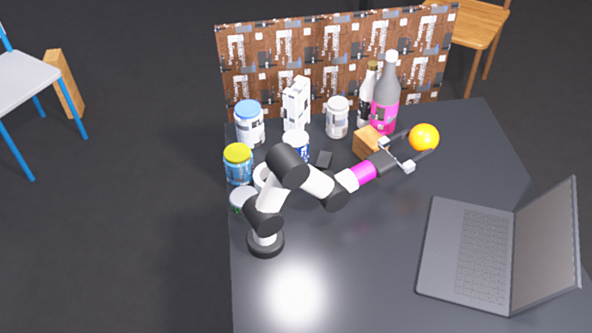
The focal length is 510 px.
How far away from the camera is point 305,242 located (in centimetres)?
132.7

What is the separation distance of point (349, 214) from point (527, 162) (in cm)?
166.8

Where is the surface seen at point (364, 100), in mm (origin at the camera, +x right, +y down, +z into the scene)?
(203, -198, 1537)

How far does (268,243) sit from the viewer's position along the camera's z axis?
127.6 cm

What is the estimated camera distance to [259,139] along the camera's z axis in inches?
61.27

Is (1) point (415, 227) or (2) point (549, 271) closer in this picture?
(2) point (549, 271)

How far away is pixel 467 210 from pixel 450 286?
246mm

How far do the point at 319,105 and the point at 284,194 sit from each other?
99.9 cm

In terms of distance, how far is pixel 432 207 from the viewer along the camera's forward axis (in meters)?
1.39

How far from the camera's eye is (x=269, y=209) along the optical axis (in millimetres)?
1192

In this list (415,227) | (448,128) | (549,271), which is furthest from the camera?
(448,128)

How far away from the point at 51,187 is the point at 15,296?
0.65m

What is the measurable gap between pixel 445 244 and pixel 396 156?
336 millimetres

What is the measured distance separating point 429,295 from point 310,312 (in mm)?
284

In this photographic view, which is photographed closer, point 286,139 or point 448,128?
point 286,139

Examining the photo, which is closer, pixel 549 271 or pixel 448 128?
pixel 549 271

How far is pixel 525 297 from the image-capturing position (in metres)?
1.14

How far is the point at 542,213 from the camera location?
1251 mm

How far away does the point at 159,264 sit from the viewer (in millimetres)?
2283

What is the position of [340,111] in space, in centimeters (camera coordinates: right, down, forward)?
(12.9, -16.2, 151.3)

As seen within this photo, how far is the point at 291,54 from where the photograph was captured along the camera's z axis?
192.4 cm

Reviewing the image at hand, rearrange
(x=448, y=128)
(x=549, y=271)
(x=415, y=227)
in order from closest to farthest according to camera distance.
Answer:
(x=549, y=271) → (x=415, y=227) → (x=448, y=128)

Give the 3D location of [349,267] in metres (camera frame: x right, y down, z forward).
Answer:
(0.133, 0.253, 1.271)
